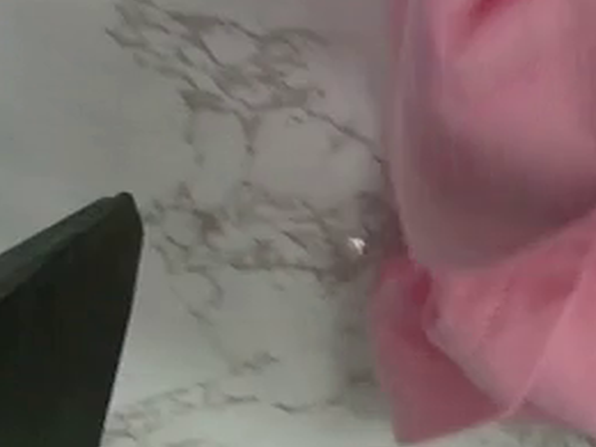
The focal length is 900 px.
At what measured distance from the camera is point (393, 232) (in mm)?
228

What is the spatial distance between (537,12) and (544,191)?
32 millimetres

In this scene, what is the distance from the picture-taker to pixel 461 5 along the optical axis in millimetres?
156

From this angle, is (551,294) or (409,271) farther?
(409,271)

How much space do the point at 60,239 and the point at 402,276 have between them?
0.118 meters

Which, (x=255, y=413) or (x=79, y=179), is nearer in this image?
(x=79, y=179)

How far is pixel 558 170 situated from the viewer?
0.514 feet

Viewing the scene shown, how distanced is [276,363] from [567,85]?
11.4 centimetres

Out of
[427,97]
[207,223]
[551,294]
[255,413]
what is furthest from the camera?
[255,413]

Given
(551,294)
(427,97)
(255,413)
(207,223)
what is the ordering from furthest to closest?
(255,413), (207,223), (551,294), (427,97)

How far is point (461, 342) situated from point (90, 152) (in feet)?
0.309

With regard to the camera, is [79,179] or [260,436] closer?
[79,179]

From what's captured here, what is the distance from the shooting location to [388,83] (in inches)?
8.45

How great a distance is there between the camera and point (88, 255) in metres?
0.129

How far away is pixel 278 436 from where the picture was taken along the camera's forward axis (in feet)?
0.801

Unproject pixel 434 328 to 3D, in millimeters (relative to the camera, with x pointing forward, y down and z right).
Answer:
(208, 24, 31)

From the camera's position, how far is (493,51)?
15.6cm

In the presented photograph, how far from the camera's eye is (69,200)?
0.701 feet

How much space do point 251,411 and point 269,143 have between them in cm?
7.1

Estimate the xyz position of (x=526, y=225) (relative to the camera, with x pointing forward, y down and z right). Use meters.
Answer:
(0.163, 0.000, 0.042)

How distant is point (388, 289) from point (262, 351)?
0.116 ft

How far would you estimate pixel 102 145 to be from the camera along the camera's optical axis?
21.0 centimetres

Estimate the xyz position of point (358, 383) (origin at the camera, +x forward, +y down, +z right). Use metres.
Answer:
(0.242, 0.041, 0.016)
